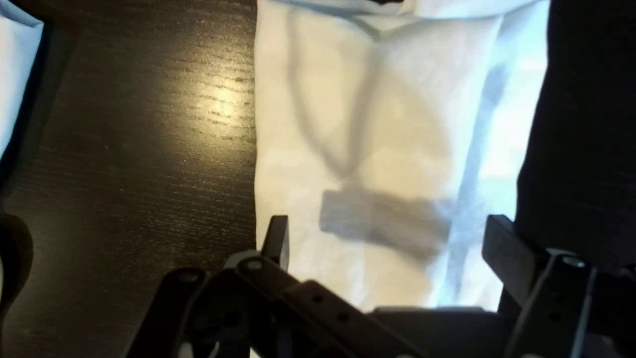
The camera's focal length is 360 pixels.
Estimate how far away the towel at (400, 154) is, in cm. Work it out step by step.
True span: about 14.4 cm
Endpoints: (257, 154), (523, 154)
Apparent span = 523 - 257 = 266 px
Depth = focal length * true span / apparent span = 360 * 14.4 / 266 = 19.5 cm
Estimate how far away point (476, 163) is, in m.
0.187
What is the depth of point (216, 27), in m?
0.208
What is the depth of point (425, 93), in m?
0.180
